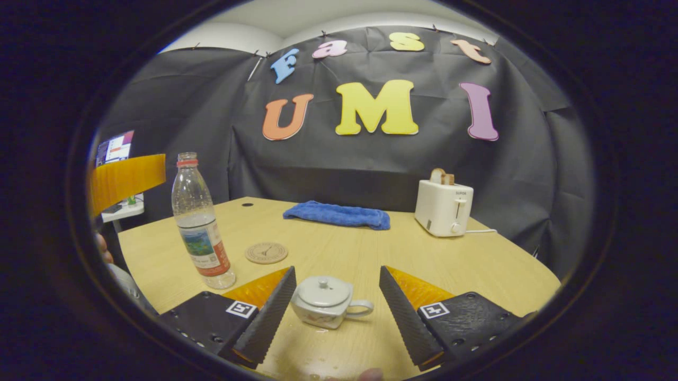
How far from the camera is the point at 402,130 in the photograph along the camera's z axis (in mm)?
599

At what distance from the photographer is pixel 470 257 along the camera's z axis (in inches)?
10.71

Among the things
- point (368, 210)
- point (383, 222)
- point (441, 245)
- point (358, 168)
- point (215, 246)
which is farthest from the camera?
point (358, 168)

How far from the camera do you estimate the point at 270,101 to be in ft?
2.730

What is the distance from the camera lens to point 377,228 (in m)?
0.490

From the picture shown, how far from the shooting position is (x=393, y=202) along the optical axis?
659mm

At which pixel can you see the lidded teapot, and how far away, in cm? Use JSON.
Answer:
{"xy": [324, 301], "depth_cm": 11.9}

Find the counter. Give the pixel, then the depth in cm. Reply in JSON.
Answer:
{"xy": [424, 254], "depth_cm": 32.4}

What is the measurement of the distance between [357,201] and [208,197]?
0.582 metres

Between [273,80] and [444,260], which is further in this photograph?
[273,80]

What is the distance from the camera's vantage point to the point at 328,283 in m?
0.144

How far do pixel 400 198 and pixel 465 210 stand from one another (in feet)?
0.969

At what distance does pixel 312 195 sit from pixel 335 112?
452mm

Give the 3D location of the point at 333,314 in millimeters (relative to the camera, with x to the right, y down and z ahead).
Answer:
(-6, 115, 110)

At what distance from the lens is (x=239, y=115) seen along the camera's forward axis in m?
0.871

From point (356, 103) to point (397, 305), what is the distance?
0.796m

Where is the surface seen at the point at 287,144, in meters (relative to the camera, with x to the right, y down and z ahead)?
(-0.269, -0.287, 0.786)

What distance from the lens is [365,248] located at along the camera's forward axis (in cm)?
36.3

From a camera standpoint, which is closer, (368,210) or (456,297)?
(456,297)
